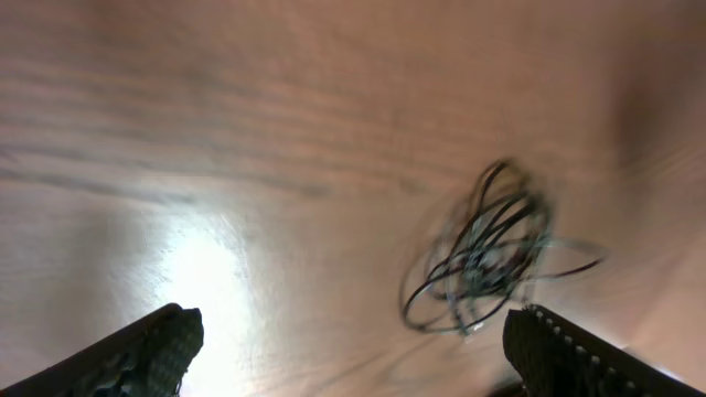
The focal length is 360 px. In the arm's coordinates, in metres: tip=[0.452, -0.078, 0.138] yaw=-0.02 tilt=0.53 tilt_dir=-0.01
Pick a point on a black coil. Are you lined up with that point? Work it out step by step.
Black coil: pixel (491, 260)
Where the gripper would land: (227, 160)
Error right in the image ≈ 0.264 m
Error up in the image ≈ -0.163 m
Image right, in the arm's axes = (cos(yaw), sin(yaw)) = (cos(-0.02), sin(-0.02)) = (1.000, -0.020)
Image up, in the arm's axes = (-sin(yaw), cos(yaw)) = (0.020, 1.000)
Move = error right · image right + error up · image up = 0.264 · (1.000, -0.020) + (-0.163) · (0.020, 1.000) = (0.261, -0.168) m
New position = tip + move = (0.452, -0.078) + (0.261, -0.168) = (0.713, -0.246) m
Distance to move = √(0.261² + (-0.168)²) = 0.310 m
Lined up (within 0.02 m)? 0.310 ≥ 0.02, so no
